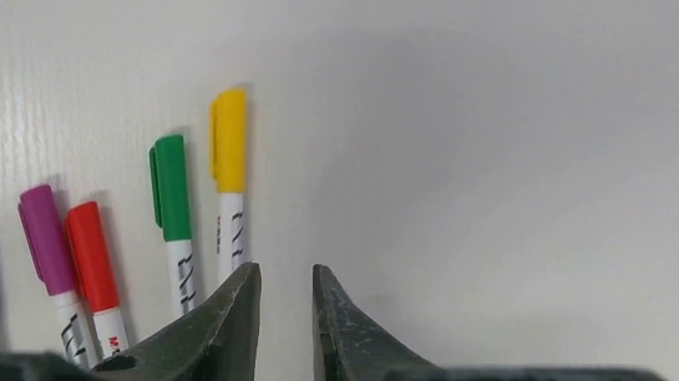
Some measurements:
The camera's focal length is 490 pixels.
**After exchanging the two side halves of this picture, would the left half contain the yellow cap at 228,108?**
no

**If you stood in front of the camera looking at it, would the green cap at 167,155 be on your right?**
yes

